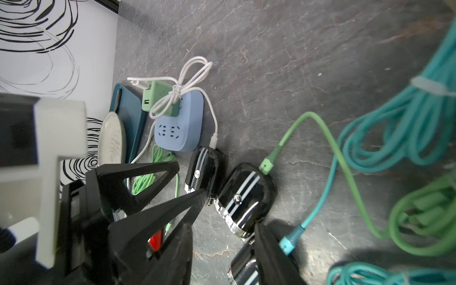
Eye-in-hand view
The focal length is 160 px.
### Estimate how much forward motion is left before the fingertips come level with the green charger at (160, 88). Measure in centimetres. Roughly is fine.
16 centimetres

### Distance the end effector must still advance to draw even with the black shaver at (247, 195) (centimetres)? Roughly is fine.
6 centimetres

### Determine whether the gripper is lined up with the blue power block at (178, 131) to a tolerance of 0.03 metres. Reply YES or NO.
NO

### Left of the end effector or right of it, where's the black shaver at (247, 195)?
right

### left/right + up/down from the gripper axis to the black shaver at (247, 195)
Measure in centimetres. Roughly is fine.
right by 2 centimetres, then down by 3 centimetres

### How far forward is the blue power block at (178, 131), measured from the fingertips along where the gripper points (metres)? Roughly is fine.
0.16 metres

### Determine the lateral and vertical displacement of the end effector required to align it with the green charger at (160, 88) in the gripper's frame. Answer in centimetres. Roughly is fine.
left by 9 centimetres, then up by 5 centimetres

